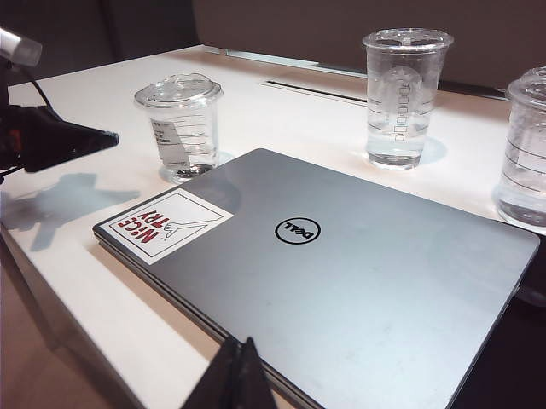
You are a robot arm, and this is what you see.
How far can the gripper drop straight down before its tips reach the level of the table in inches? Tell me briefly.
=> The drop is 5.6in.
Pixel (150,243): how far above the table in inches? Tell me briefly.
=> Its height is 0.9in.
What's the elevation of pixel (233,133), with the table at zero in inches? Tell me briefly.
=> It's 0.0in up.
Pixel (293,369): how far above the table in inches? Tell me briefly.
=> Its height is 0.8in.
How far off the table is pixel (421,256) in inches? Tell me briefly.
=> It's 0.9in up.
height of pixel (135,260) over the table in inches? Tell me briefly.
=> It's 0.8in up.
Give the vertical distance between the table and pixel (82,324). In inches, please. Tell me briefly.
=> It's 0.0in up.
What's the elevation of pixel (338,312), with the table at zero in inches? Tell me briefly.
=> Its height is 0.9in.
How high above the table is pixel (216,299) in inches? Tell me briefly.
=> It's 0.8in up.
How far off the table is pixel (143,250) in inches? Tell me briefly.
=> Its height is 0.8in.
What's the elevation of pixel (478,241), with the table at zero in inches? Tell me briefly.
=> Its height is 0.9in.
